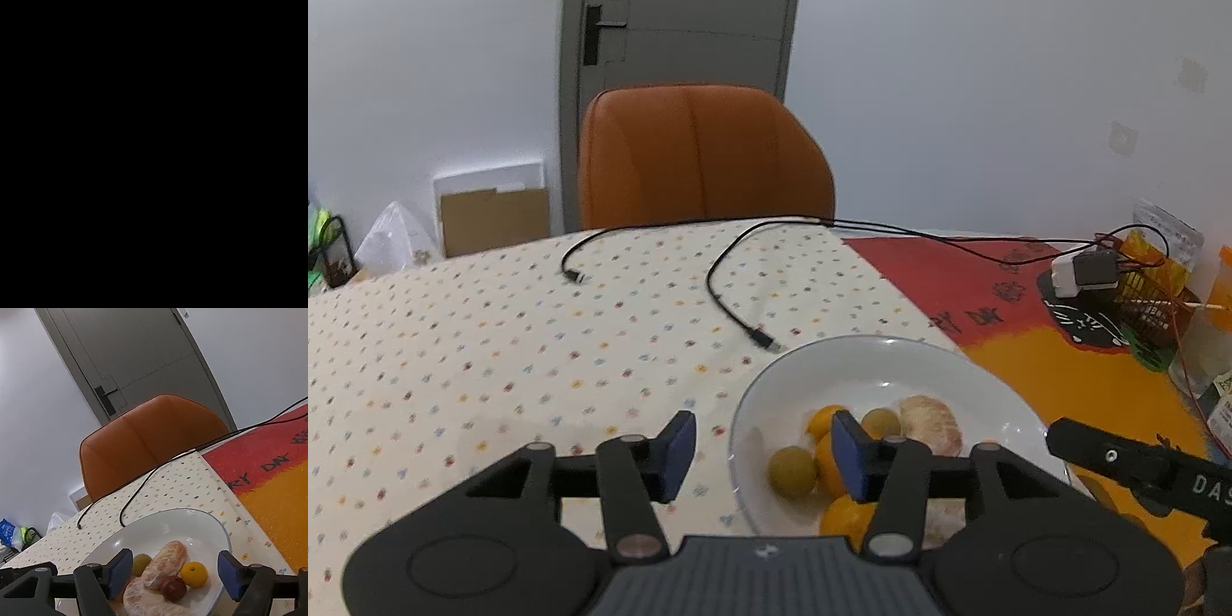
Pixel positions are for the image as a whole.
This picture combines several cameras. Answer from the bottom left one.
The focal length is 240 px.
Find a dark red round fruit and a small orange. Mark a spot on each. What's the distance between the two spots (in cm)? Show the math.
Dark red round fruit: at (173, 587), depth ≈ 20.9 cm
Small orange: at (193, 574), depth ≈ 21.0 cm
Difference across the image ≈ 2.2 cm
Depth difference = 21.0 − 20.9 = 0.1 cm
Total distance = √(difference across the image² + depth difference²) = √(2.2² + 0.1²) = 2.2 cm
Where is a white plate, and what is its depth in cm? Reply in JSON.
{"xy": [212, 529], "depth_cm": 23.7}
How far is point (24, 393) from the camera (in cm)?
141.8
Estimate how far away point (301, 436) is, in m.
0.382
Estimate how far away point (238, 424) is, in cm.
164.4
